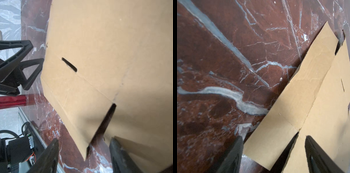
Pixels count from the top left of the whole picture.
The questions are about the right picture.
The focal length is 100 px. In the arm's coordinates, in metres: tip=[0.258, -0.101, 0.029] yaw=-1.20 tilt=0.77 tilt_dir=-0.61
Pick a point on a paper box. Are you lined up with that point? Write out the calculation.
Paper box: pixel (323, 105)
Spot straight below the gripper: (263, 134)
Gap right in the picture ≈ 0.130 m
Gap up in the picture ≈ 0.012 m
Picture right, in the arm's axes = (cos(yaw), sin(yaw)) = (cos(-1.20), sin(-1.20)) = (0.362, -0.932)
Picture up, in the arm's axes = (-sin(yaw), cos(yaw)) = (0.932, 0.362)
Move = gap right · picture right + gap up · picture up = 0.130 · (0.362, -0.932) + 0.012 · (0.932, 0.362) = (0.058, -0.117) m
Target = tip + move = (0.258, -0.101) + (0.058, -0.117) = (0.316, -0.218) m
Length of the move = √(0.058² + (-0.117)²) = 0.131 m
Lined up (within 0.02 m)? 0.131 ≥ 0.02, so no
